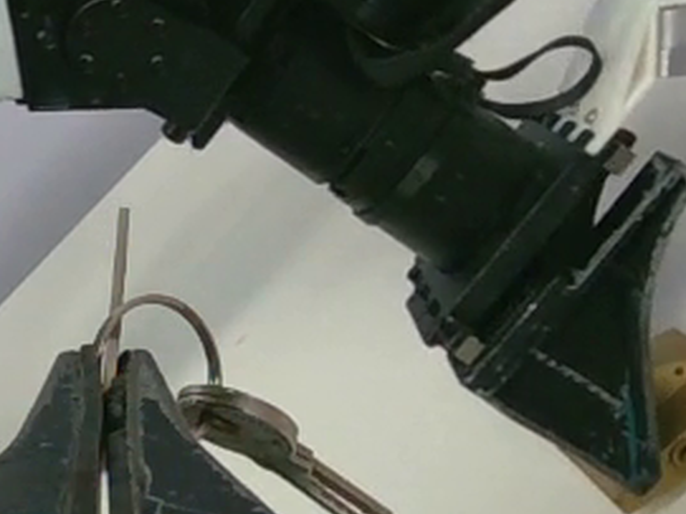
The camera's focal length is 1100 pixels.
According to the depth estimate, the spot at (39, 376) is 76 centimetres from the camera.
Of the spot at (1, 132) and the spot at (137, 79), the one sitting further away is the spot at (1, 132).
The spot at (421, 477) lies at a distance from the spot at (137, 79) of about 25 centimetres.
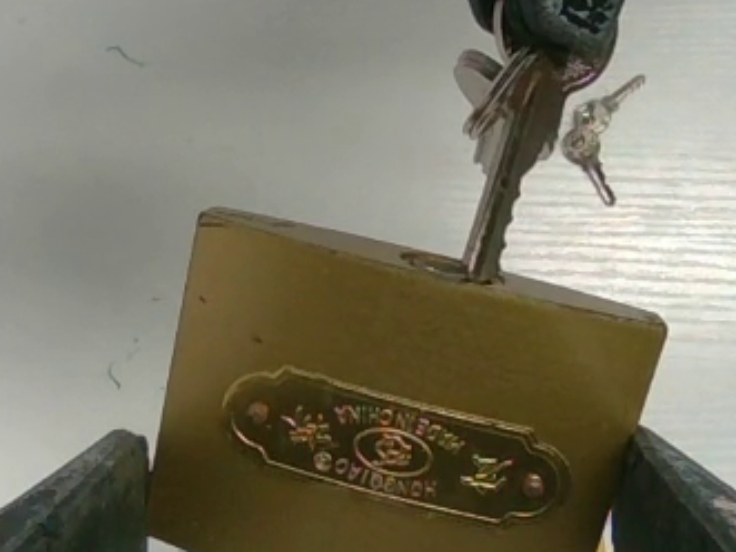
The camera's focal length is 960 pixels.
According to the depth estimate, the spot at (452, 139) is 40 centimetres from the camera.
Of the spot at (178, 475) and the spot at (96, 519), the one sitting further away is the spot at (178, 475).
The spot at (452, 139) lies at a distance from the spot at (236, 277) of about 28 centimetres.
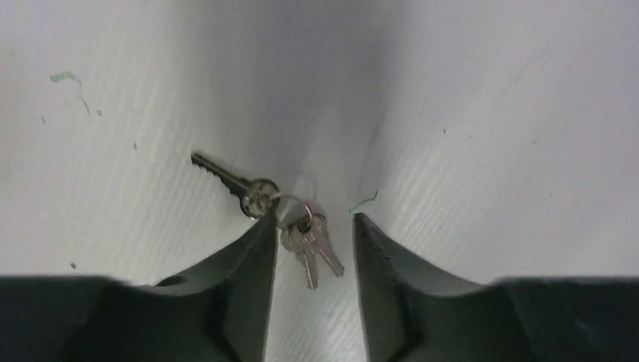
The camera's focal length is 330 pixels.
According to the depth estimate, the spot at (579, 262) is 18 centimetres from the camera.
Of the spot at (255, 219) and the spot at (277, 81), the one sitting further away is the spot at (255, 219).
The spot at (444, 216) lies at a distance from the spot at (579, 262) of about 9 centimetres.
